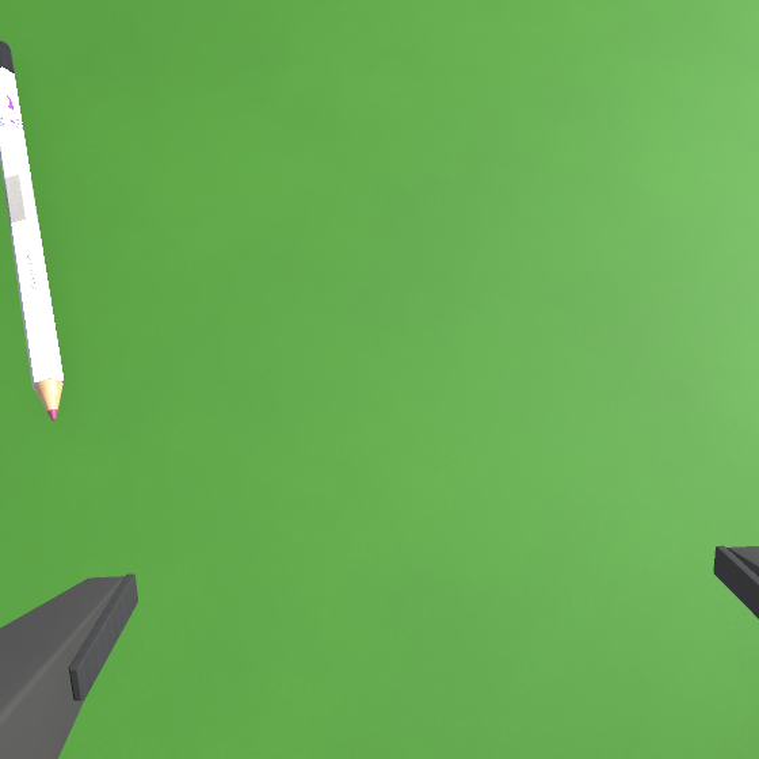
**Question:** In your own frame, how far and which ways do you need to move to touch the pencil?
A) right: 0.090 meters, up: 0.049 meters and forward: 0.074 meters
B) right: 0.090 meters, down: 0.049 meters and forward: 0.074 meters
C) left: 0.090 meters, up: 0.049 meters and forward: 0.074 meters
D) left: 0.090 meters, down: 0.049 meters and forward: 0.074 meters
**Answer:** C) left: 0.090 meters, up: 0.049 meters and forward: 0.074 meters

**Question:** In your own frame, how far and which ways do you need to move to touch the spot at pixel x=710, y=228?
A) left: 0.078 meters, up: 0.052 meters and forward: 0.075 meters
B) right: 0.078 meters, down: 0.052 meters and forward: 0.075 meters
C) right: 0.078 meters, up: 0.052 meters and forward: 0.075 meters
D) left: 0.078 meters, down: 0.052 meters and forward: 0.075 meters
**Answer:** C) right: 0.078 meters, up: 0.052 meters and forward: 0.075 meters

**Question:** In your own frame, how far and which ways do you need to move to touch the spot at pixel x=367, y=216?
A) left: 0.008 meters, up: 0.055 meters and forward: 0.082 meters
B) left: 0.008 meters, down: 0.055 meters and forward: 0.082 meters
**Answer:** A) left: 0.008 meters, up: 0.055 meters and forward: 0.082 meters

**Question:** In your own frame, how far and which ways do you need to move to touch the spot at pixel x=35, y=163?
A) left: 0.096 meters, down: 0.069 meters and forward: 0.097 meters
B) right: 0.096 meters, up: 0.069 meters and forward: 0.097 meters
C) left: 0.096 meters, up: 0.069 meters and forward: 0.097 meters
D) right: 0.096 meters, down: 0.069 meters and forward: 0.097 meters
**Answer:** C) left: 0.096 meters, up: 0.069 meters and forward: 0.097 meters

